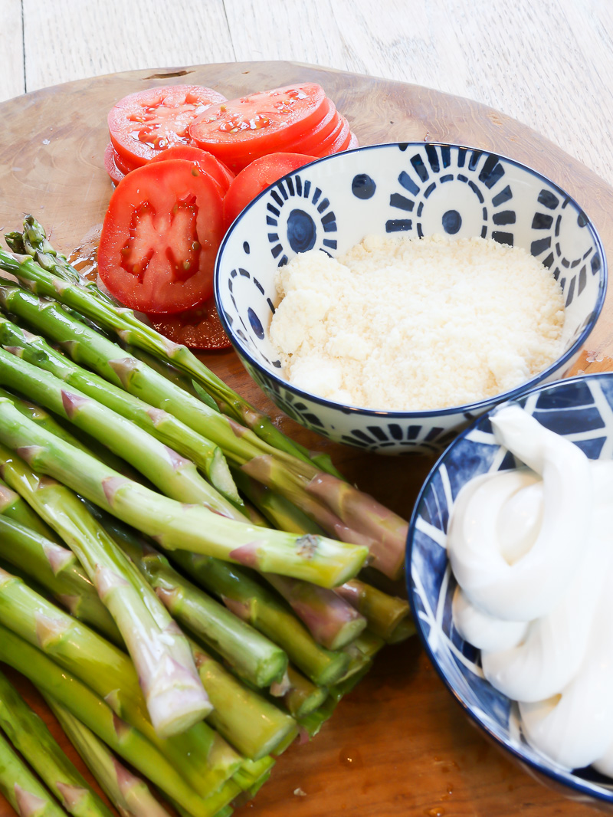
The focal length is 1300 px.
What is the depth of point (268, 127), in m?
0.558
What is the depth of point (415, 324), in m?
0.473
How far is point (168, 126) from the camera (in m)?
0.584
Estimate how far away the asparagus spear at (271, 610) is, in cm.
41.8
